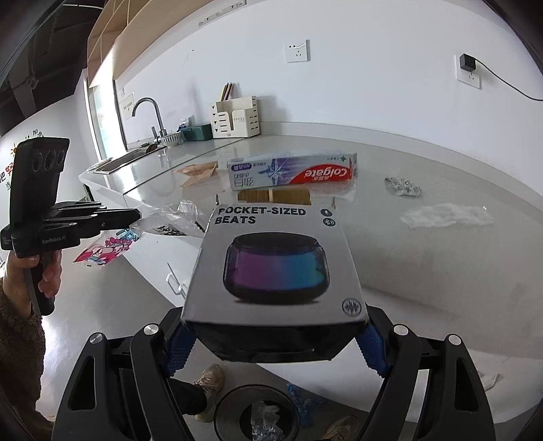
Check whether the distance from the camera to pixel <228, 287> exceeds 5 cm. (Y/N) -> Y
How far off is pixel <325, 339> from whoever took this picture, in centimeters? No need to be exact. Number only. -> 8
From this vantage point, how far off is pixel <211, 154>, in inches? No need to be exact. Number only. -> 23
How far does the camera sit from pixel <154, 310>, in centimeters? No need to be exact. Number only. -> 106
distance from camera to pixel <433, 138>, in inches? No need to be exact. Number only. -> 18
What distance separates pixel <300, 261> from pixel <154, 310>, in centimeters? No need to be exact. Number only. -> 129
